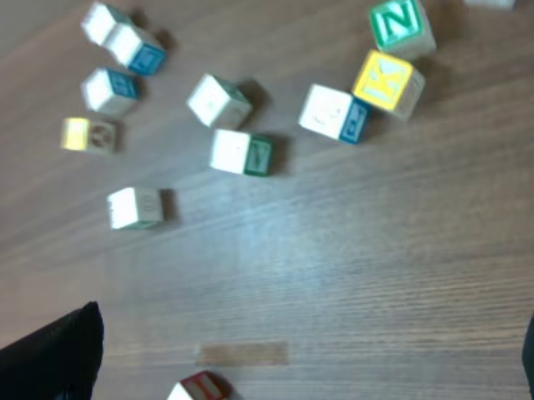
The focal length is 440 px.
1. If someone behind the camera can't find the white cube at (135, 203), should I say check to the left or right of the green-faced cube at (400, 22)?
left
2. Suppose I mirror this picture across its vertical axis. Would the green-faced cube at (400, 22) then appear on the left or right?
left
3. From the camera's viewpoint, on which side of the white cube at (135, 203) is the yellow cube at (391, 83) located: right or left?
right
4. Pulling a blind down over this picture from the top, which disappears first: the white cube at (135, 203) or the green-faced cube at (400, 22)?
the green-faced cube
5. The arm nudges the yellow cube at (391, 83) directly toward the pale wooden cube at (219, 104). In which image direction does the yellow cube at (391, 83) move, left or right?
left
